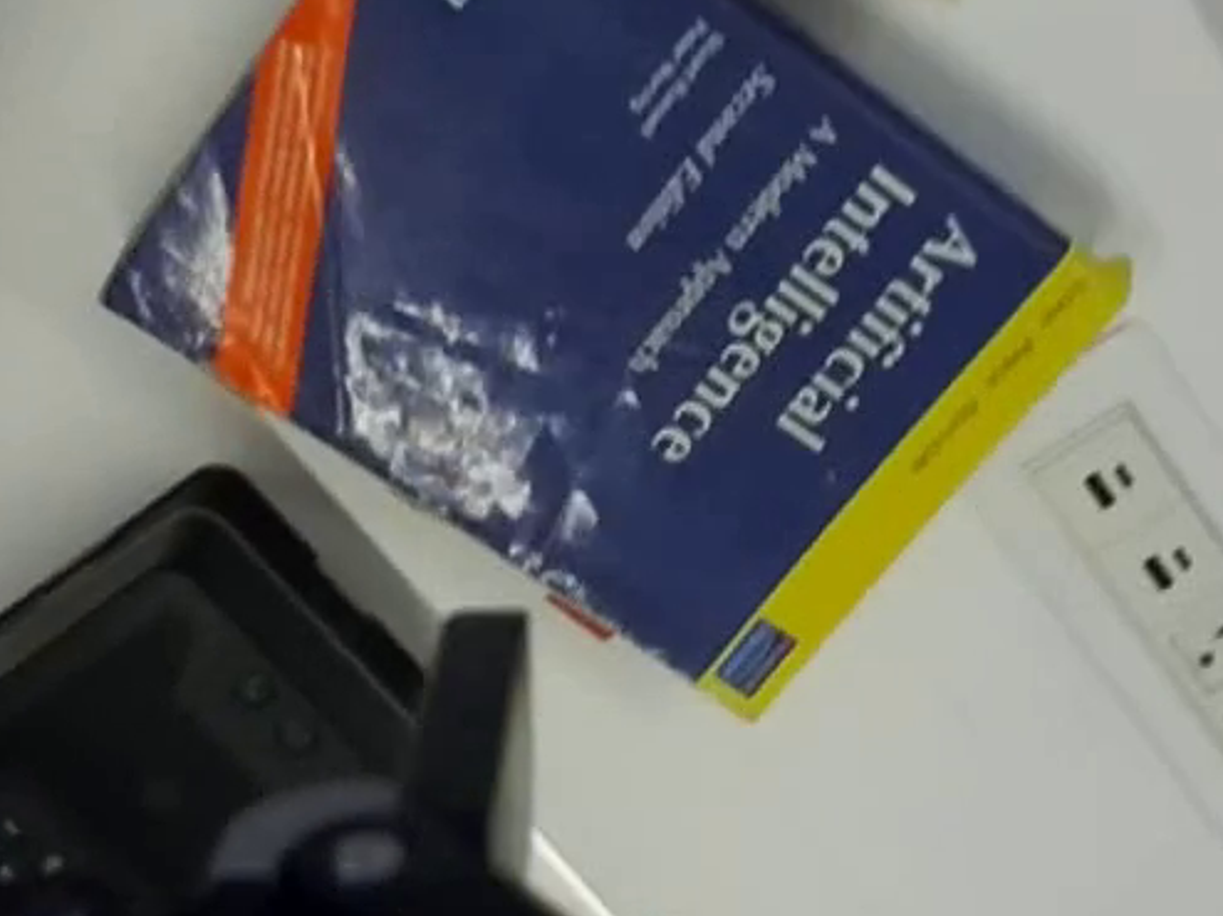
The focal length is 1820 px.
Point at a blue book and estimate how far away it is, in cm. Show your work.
Pixel: (585, 251)
Edges: (347, 75), (934, 514)
Span in the image = √((934 − 347)² + (514 − 75)²) = 733 px
Real span ≈ 21.8 cm
Depth = focal length × real span / span in the image = 1820 × 21.8 / 733 = 54.1 cm
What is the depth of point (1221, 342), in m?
0.583
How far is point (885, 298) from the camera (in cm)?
53.4
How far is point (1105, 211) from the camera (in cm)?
56.4
